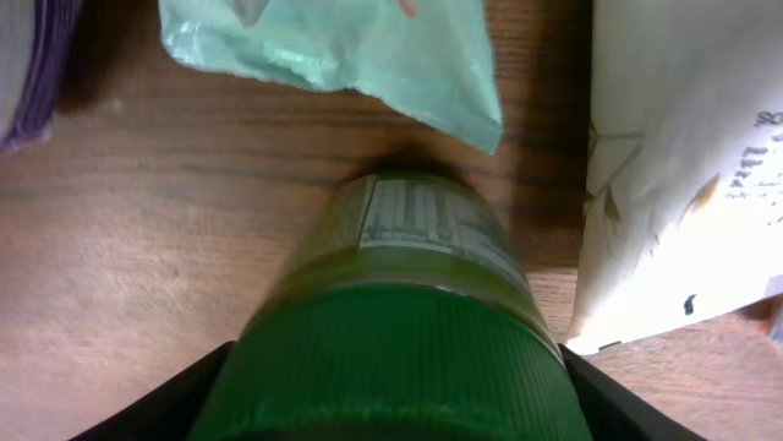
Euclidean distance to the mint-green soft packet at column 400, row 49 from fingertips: 70 mm
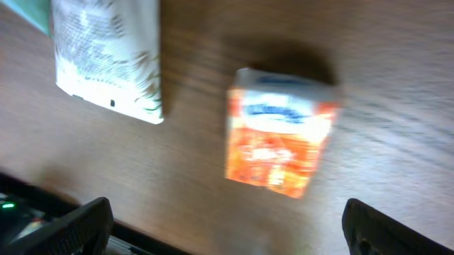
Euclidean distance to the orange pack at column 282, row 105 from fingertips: 56 mm
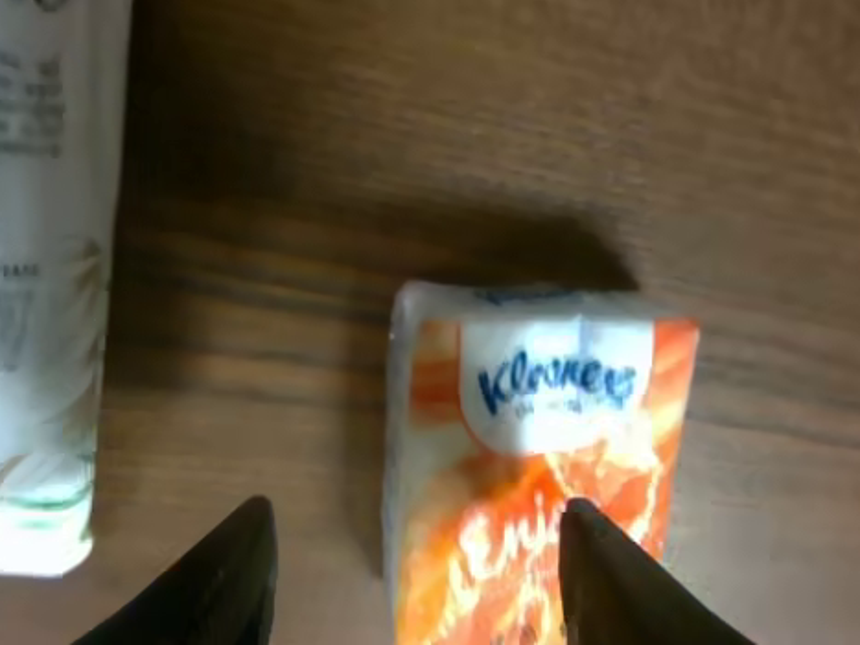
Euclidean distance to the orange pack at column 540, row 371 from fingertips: 33 mm
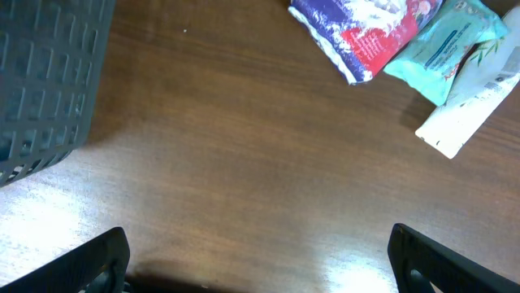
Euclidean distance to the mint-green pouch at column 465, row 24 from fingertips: 364 mm
